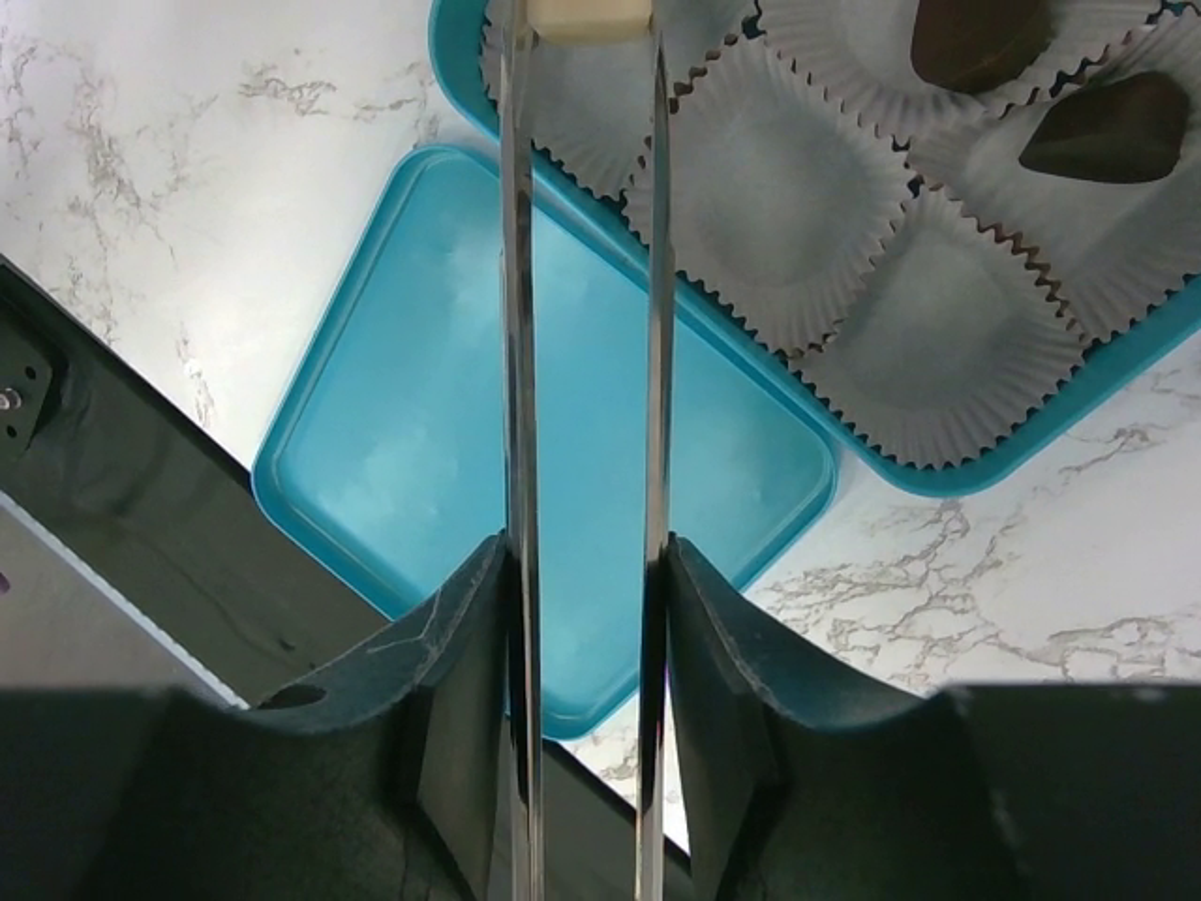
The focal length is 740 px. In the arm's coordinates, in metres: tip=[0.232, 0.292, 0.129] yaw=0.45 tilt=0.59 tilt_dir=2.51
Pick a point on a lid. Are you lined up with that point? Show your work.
Lid: pixel (381, 458)
Going straight down, the gripper lands at: (691, 399)
Gap right in the picture ≈ -0.129 m
Gap up in the picture ≈ -0.038 m
Picture right, in the arm's axes = (cos(yaw), sin(yaw)) = (cos(0.45), sin(0.45)) = (0.900, 0.435)
Picture up, in the arm's axes = (-sin(yaw), cos(yaw)) = (-0.435, 0.900)
Move = gap right × picture right + gap up × picture up = -0.129 × (0.900, 0.435) + (-0.038) × (-0.435, 0.900) = (-0.100, -0.090) m
New position = tip + move = (0.232, 0.292) + (-0.100, -0.090) = (0.132, 0.202) m
Distance to move = √((-0.100)² + (-0.090)²) = 0.135 m
Lined up (within 0.02 m)? 0.135 ≥ 0.02, so no
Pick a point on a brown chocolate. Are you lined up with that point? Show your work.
Brown chocolate: pixel (1115, 132)
Going straight down, the gripper lands at: (691, 399)
Gap right in the picture ≈ 0.104 m
Gap up in the picture ≈ 0.083 m
Picture right, in the arm's axes = (cos(yaw), sin(yaw)) = (cos(0.45), sin(0.45)) = (0.900, 0.435)
Picture up, in the arm's axes = (-sin(yaw), cos(yaw)) = (-0.435, 0.900)
Move = gap right × picture right + gap up × picture up = 0.104 × (0.900, 0.435) + 0.083 × (-0.435, 0.900) = (0.057, 0.120) m
New position = tip + move = (0.232, 0.292) + (0.057, 0.120) = (0.289, 0.412) m
Distance to move = √(0.057² + 0.120²) = 0.133 m
Lined up (within 0.02 m)? 0.133 ≥ 0.02, so no
